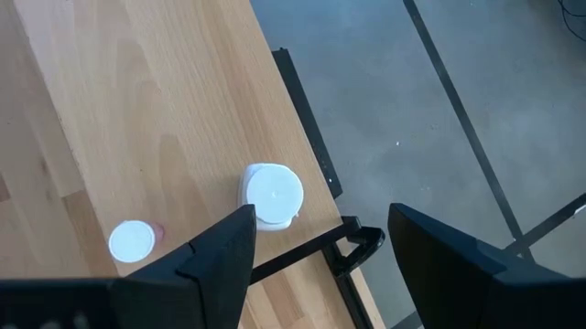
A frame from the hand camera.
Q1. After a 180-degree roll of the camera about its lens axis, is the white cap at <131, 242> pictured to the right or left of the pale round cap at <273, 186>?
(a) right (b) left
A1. a

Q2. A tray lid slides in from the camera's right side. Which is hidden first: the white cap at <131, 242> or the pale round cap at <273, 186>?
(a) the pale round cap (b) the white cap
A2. a

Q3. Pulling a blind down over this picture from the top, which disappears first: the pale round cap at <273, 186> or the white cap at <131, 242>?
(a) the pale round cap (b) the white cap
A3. a

